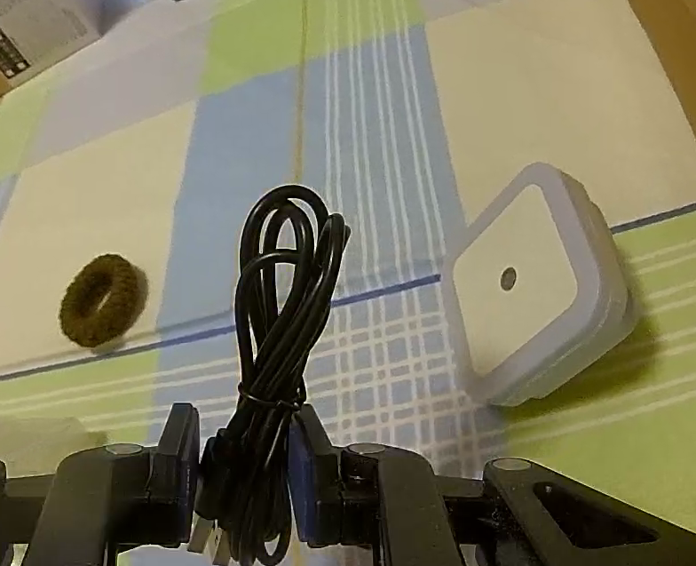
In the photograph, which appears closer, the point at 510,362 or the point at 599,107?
the point at 510,362

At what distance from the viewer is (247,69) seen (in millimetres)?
391

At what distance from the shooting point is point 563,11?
32.7cm

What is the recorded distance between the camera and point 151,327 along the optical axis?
0.300 metres

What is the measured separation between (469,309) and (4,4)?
0.443 m

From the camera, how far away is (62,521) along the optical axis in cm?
7.0

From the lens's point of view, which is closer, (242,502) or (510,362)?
(242,502)

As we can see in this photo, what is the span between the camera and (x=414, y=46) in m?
0.350

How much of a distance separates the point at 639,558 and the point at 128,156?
1.228ft

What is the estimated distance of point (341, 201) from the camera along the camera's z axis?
30.5 centimetres

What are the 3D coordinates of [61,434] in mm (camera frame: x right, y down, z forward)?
(-130, 71, 281)

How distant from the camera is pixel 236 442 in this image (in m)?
0.125

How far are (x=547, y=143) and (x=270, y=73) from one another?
179 millimetres

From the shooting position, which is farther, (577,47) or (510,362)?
(577,47)

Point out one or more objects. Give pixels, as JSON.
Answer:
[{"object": "coiled black cable", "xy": [280, 322]}]

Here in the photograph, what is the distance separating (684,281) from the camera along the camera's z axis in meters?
0.225

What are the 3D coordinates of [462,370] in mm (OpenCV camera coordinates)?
(39, 29, 218)

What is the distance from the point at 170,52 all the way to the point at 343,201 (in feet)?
0.718
